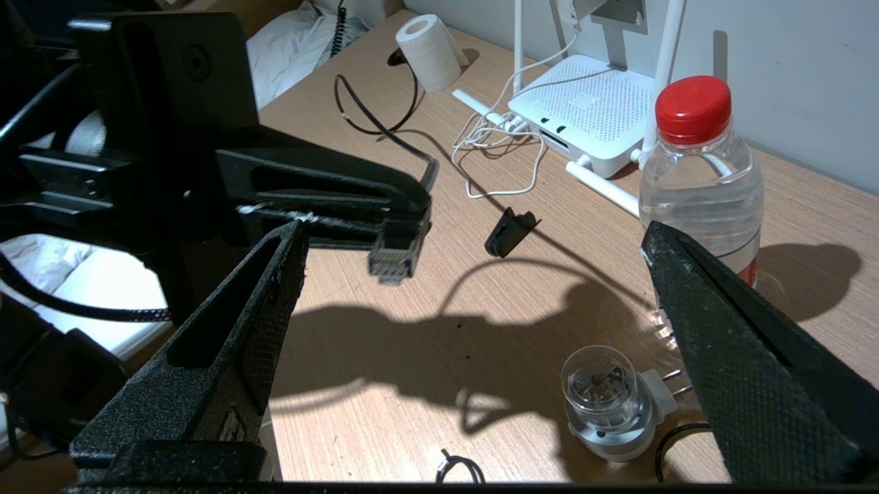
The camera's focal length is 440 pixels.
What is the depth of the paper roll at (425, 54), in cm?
70.7
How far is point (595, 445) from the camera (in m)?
0.298
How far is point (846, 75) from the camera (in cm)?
32.7
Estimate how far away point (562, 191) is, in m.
0.482
